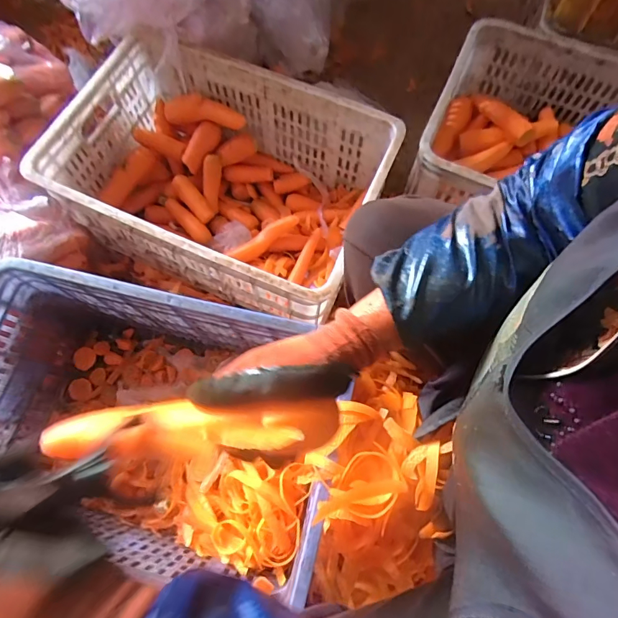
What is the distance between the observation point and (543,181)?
297mm

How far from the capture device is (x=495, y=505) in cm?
23.3

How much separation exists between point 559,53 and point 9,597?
1.065 metres

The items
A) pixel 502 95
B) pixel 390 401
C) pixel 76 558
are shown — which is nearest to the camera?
pixel 76 558

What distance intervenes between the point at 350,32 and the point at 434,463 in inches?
50.37

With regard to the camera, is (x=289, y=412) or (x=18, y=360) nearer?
(x=289, y=412)

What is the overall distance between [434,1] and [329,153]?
2.771 ft

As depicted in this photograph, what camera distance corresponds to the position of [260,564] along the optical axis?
0.575 m

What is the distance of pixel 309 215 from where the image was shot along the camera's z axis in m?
0.897

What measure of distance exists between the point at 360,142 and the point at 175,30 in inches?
14.73

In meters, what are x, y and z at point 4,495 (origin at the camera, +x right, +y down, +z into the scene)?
(-0.176, 0.108, 0.240)

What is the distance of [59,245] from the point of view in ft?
2.314

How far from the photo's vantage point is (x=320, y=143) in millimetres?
828

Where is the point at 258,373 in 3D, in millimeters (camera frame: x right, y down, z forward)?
(-36, 46, 300)

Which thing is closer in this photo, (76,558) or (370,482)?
(76,558)

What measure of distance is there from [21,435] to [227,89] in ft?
2.388

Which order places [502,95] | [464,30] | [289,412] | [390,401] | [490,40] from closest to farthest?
[289,412]
[390,401]
[490,40]
[502,95]
[464,30]

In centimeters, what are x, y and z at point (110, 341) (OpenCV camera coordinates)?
(-38.5, 6.3, 80.7)

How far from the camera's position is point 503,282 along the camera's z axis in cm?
31.8

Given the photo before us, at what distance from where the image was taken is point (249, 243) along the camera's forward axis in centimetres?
83.5

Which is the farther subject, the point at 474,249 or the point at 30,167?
the point at 30,167

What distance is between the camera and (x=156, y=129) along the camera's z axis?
2.922 ft

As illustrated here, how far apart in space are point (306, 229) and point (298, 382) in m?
0.637
